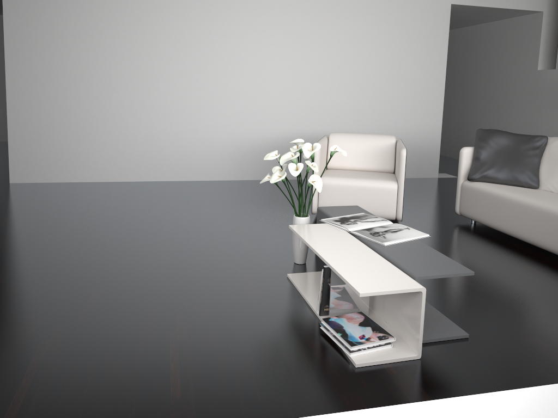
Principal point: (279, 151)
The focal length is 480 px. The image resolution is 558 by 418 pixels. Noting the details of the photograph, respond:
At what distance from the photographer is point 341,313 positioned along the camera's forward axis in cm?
231

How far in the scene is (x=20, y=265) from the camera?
290 cm

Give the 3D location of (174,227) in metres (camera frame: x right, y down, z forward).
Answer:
(-0.83, 0.60, 3.78)

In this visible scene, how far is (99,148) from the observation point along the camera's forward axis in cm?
539

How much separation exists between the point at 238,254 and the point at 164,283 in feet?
2.05

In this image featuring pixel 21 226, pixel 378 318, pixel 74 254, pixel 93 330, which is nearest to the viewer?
pixel 93 330

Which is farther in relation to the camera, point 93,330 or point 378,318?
point 378,318

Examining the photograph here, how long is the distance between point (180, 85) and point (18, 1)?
73.0 inches

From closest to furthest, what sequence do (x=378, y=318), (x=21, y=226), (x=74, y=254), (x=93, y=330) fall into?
(x=93, y=330) → (x=378, y=318) → (x=74, y=254) → (x=21, y=226)

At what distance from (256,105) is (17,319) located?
387 cm

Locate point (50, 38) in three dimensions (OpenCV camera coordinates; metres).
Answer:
(-2.44, -1.21, 5.13)

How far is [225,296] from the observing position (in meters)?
2.55

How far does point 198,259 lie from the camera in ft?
10.1

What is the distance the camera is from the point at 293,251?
3060 mm

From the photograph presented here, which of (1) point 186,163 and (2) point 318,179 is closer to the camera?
(2) point 318,179

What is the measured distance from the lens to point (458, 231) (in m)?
3.93

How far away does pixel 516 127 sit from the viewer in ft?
22.9

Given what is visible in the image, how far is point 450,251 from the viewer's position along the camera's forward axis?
3.41 m

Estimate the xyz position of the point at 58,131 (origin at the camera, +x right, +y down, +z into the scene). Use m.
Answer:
(-2.42, -0.22, 5.27)

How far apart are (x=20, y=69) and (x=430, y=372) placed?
4944mm

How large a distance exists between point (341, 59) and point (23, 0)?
3579 mm

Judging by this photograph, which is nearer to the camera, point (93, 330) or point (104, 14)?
point (93, 330)

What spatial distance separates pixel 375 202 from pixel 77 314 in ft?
8.03
